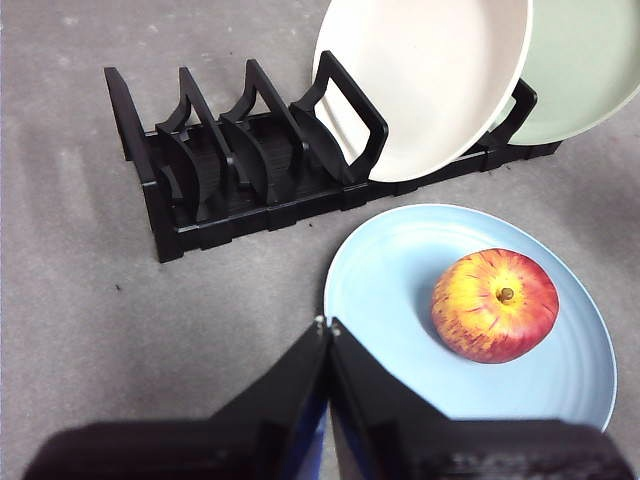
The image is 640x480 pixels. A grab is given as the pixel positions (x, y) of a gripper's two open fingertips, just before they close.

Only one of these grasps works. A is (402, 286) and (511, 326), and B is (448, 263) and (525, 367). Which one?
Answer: B

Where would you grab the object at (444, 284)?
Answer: [[434, 264], [546, 359]]

